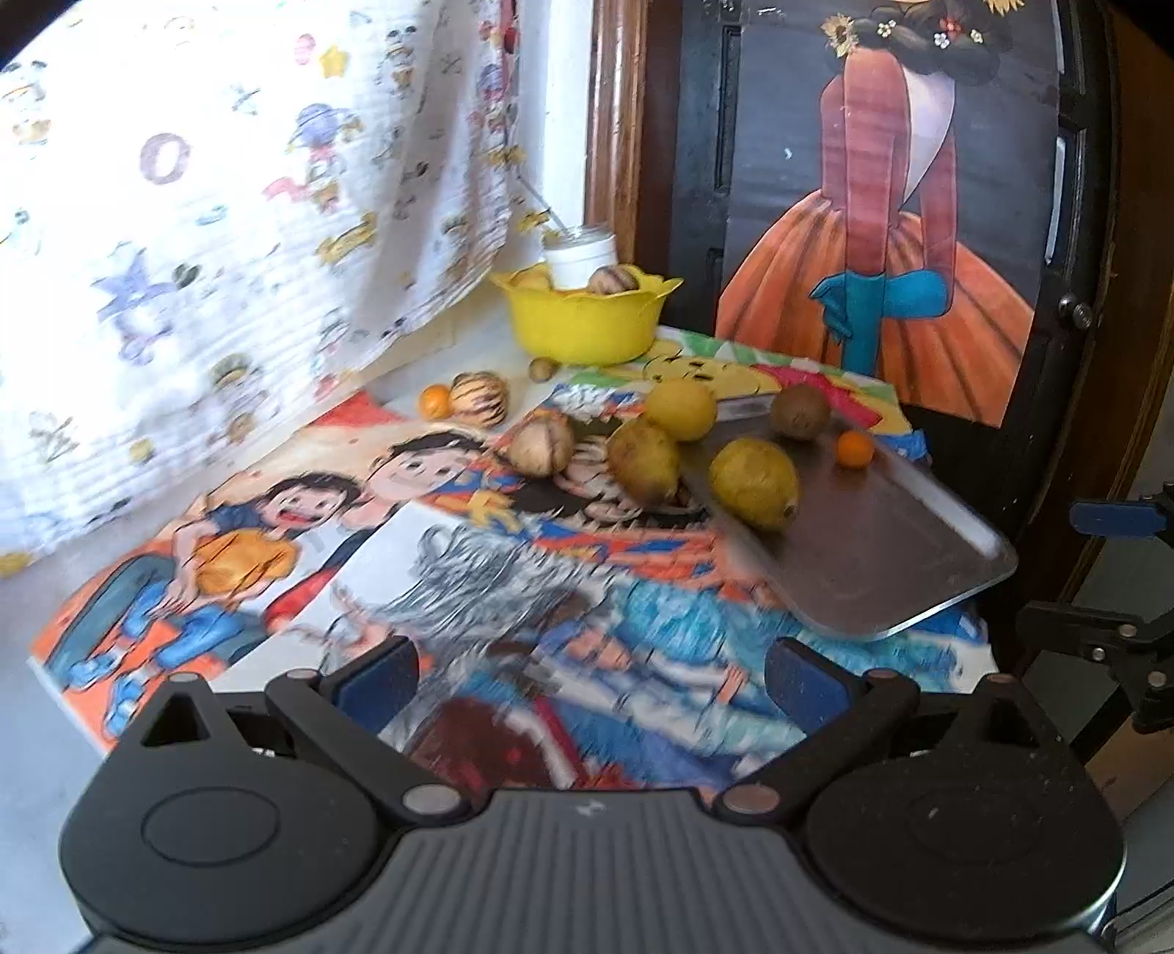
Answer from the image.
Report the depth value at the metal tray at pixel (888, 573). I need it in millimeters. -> Relative to the camera, the metal tray at pixel (888, 573) sits at a depth of 316 mm.
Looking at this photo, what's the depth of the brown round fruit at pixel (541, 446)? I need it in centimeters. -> The brown round fruit at pixel (541, 446) sits 38.6 cm from the camera.
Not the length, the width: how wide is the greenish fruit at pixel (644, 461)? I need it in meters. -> Measured across, the greenish fruit at pixel (644, 461) comes to 0.060 m.
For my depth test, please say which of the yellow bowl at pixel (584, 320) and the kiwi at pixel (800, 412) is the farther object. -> As for the yellow bowl at pixel (584, 320) and the kiwi at pixel (800, 412), the farther away is the yellow bowl.
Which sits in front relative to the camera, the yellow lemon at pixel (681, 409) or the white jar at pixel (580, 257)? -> When the yellow lemon at pixel (681, 409) and the white jar at pixel (580, 257) are compared by distance to the camera, the closer is the yellow lemon.
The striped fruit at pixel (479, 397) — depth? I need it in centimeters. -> The striped fruit at pixel (479, 397) sits 44.3 cm from the camera.
